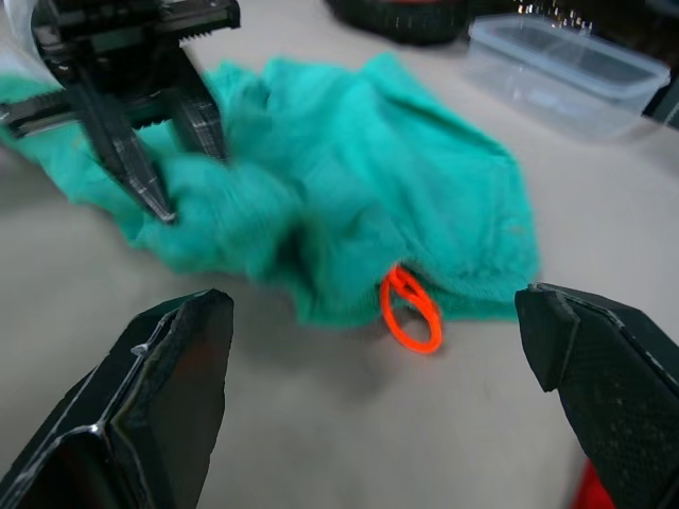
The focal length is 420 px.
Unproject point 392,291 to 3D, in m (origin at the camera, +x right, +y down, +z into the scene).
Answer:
(0.029, 0.021, 0.228)

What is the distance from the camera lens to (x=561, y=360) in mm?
84

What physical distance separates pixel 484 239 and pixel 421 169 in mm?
78

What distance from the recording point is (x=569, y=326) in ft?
0.263

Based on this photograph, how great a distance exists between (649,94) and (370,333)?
41.3 centimetres

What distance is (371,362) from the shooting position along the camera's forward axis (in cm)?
20.8

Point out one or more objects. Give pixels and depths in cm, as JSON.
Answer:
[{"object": "orange drawstring", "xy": [410, 310], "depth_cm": 23.2}]

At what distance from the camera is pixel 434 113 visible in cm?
38.0

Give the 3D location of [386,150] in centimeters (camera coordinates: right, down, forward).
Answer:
(3.7, -8.0, 32.1)

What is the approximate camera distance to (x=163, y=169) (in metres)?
0.157

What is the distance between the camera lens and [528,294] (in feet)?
0.314

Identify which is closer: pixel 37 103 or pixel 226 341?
pixel 226 341

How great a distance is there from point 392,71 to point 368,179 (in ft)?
0.618

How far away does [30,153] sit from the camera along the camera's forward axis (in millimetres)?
285

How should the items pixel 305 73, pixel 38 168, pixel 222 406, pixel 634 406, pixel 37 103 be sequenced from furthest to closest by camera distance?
pixel 305 73
pixel 38 168
pixel 37 103
pixel 222 406
pixel 634 406

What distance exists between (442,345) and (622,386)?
154mm

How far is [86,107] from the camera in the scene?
0.157m

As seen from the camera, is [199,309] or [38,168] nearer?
[199,309]
